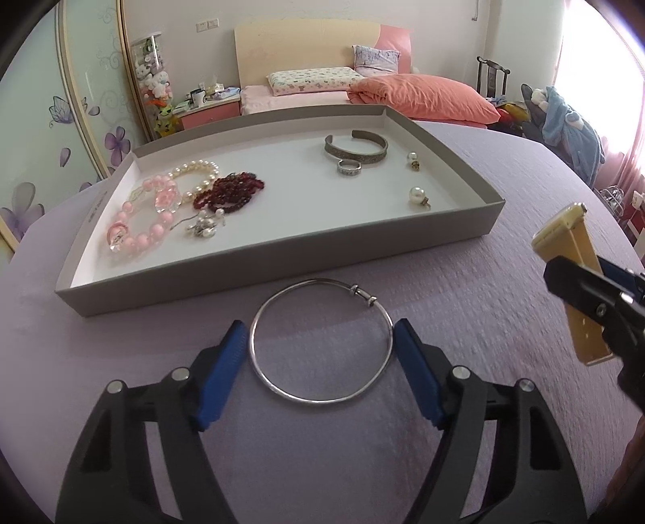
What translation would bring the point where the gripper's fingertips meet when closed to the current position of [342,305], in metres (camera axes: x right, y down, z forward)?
(0.011, -0.012, 0.001)

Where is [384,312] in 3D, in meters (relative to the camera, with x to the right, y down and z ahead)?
(0.034, 0.026, 0.127)

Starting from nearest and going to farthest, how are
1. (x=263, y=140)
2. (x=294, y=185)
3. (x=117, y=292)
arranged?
(x=117, y=292) < (x=294, y=185) < (x=263, y=140)

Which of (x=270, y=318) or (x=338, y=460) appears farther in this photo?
(x=270, y=318)

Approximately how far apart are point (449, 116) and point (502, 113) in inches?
45.85

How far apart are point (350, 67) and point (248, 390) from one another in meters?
2.24

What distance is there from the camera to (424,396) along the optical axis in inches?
2.81

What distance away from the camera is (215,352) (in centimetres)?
8.2

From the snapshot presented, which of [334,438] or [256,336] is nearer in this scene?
[334,438]

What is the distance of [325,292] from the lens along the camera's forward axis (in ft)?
0.45

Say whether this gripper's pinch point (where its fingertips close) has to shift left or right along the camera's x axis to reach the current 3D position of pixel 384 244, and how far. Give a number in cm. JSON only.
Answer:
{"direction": "right", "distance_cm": 3.5}

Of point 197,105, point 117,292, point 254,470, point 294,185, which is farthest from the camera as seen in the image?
point 197,105

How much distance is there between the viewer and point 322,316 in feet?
0.42

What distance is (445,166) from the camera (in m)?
0.19

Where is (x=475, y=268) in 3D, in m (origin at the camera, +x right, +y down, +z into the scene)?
(0.105, 0.003, 0.146)

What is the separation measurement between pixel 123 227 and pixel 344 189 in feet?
0.63

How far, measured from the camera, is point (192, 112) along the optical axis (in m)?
1.33

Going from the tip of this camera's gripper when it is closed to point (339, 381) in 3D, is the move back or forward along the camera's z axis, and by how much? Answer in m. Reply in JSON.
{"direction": "back", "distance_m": 0.024}

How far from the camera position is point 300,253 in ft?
0.41

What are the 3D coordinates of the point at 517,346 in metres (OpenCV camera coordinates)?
(0.119, 0.051, 0.110)

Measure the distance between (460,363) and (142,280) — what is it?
0.17 m

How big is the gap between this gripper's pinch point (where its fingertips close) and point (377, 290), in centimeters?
3.8

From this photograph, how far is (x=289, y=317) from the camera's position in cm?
12.8

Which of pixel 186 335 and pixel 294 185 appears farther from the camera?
pixel 294 185

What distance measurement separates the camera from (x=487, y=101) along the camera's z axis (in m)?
0.86

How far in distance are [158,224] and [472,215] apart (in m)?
0.22

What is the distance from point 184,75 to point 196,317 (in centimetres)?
215.1
